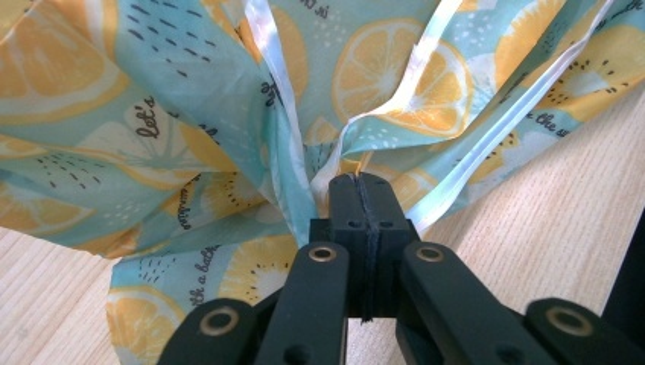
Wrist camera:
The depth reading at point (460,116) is 14.0 centimeters.
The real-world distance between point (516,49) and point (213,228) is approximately 14.5 centimeters.
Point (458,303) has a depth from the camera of 5.5 centimeters.
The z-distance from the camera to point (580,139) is 13.6 centimeters.
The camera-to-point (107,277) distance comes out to 16.1 centimeters.
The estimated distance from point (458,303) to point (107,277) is 16.8 centimeters.
